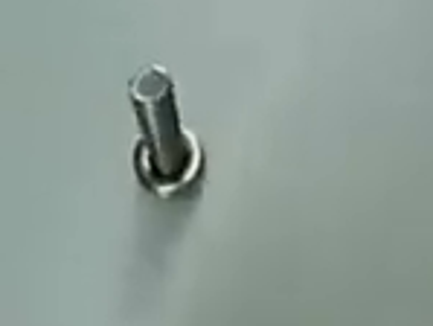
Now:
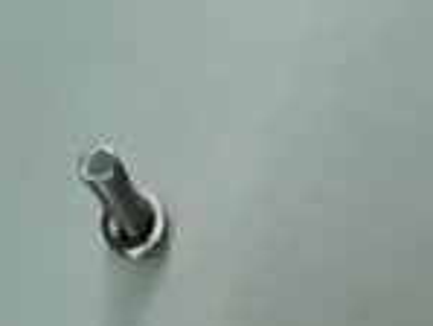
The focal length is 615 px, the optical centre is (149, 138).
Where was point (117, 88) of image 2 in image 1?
[156, 25]
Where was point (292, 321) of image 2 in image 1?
[323, 280]
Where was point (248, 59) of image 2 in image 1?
[294, 6]
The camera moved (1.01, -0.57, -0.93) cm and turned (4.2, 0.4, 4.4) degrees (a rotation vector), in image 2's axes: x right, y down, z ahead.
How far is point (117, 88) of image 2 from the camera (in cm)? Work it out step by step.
Match in image 1: (156, 25)
Lens distortion: small
With the camera's turn undone = (156, 25) rotated by (-4.2, -0.4, -4.4) degrees = (145, 71)
Disparity in x = 145 − 117 = 28 px
Pixels from centre = 145 − 149 = -4 px
Depth = (focal length × move right − pixels from centre × move ahead) / disparity = (615 × 1.01 − (-4) × (-0.93)) / 28 = (621.15 − 3.72) / 28 = 617.43 / 28 = 22.1 cm
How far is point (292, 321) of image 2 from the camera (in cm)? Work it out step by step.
Match in image 1: (323, 280)
Lens distortion: too large to triangulate
Estimated depth ≈ 18.1 cm
